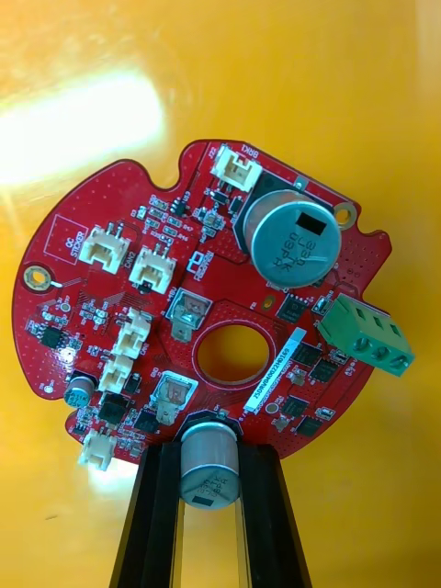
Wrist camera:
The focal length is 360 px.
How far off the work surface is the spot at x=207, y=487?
~2.8 cm
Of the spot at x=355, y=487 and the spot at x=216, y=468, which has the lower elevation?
the spot at x=355, y=487
